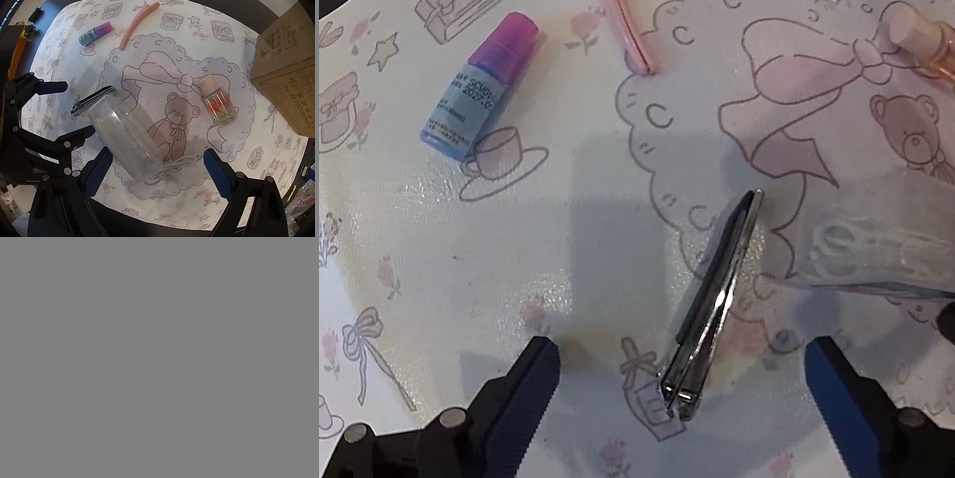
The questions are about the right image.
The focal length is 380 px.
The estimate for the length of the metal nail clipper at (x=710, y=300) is 3.0 inches.
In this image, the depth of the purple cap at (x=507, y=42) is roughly 3.9 inches.
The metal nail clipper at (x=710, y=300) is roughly 0.5 inches across.
